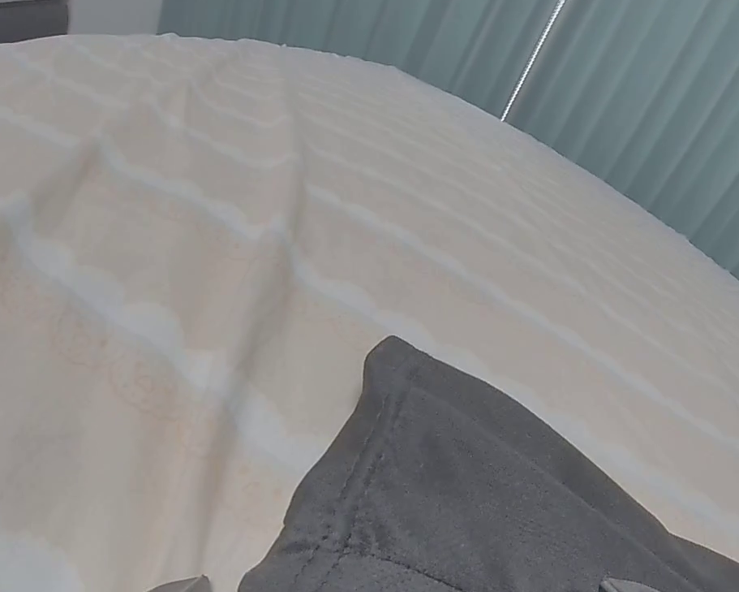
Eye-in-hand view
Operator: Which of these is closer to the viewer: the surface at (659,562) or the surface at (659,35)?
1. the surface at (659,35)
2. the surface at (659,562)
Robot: 2.
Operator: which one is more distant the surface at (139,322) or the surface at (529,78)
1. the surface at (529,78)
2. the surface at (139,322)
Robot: 1.
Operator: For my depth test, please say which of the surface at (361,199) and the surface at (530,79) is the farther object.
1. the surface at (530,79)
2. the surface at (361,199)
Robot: 1.
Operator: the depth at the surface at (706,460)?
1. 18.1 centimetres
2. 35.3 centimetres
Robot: 1.
